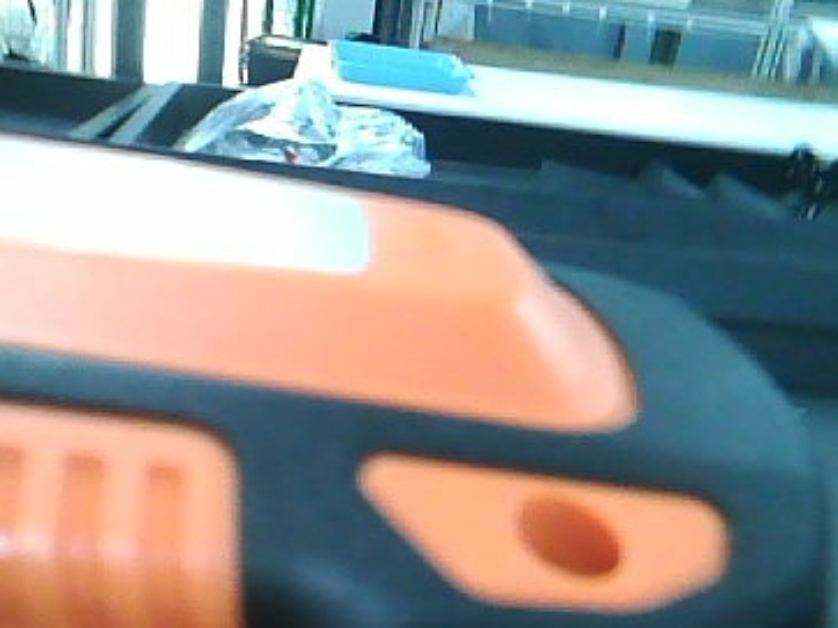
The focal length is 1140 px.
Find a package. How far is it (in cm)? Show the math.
Position in the image: (281, 123)
Opposite edges: (212, 112), (420, 134)
Size in pixels = sqrt((420 - 212)**2 + (134 - 112)**2) = 209 px
Physical size ~ 26.6 cm
Distance = focal length * physical size / size in pixels = 1140 * 26.6 / 209 = 145.1 cm
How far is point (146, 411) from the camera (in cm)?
6.3
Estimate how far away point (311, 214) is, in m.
0.094
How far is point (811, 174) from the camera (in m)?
1.565
